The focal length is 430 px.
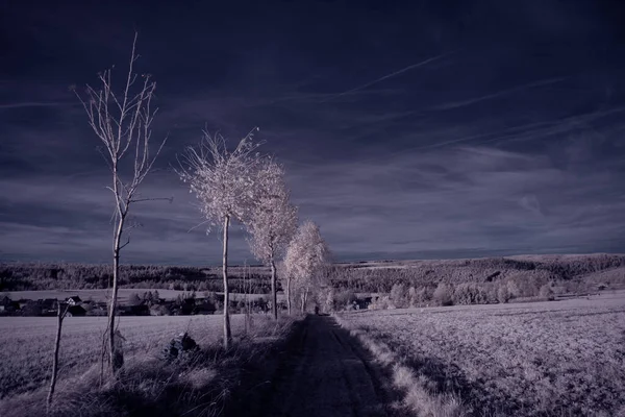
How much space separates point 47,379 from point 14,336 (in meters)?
21.3

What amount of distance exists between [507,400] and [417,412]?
3.11 m

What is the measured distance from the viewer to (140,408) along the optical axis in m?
7.63

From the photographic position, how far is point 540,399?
1150cm

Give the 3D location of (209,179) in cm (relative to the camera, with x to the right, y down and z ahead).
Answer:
(-384, -107, 1627)

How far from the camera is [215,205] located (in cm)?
1617

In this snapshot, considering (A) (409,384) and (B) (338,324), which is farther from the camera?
(B) (338,324)

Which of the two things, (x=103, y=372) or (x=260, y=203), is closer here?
(x=103, y=372)

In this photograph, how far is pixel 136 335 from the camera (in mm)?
30344

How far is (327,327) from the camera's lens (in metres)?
40.6

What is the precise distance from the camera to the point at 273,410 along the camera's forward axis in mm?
10469

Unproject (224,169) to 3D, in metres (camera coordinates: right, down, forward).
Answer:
(-3.33, -1.48, 16.42)

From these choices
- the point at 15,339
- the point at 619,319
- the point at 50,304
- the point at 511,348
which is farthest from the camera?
the point at 50,304

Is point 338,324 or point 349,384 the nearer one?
point 349,384

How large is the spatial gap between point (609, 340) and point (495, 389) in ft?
51.7

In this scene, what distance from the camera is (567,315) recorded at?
46.9 meters

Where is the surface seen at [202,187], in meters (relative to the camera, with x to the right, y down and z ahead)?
(-4.12, -0.80, 16.30)

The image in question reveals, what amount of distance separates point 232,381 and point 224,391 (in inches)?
49.4

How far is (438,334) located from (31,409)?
28.2 metres

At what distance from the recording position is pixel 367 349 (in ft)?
71.7

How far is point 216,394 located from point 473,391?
7.34 m

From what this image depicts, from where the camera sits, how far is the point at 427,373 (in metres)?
14.8

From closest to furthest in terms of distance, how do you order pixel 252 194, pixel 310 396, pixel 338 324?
pixel 310 396
pixel 252 194
pixel 338 324
